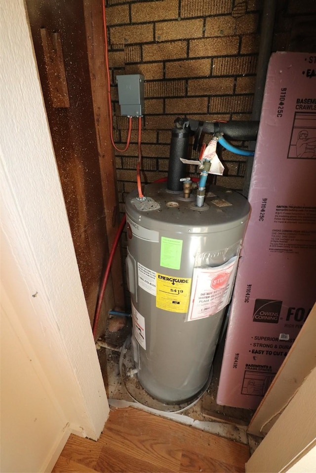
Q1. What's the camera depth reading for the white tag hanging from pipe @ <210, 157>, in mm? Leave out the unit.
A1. 942

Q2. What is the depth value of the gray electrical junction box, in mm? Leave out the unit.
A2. 1225

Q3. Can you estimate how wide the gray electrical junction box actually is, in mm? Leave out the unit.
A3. 106

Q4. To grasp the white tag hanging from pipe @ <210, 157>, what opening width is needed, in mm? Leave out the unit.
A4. 112

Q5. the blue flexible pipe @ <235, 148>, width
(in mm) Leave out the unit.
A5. 22

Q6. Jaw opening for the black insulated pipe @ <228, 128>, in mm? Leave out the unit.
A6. 65

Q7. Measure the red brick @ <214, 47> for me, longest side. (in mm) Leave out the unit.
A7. 196

